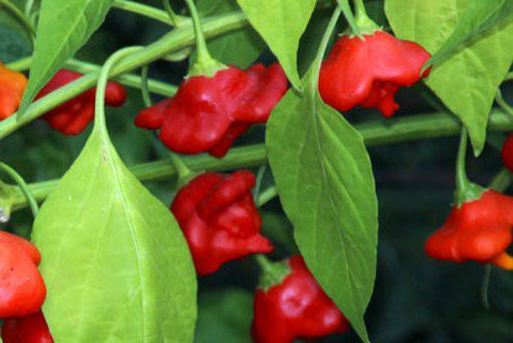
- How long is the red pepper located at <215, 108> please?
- 48 mm
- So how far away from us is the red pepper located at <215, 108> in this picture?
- 626 mm
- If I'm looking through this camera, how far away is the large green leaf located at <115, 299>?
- 571 mm
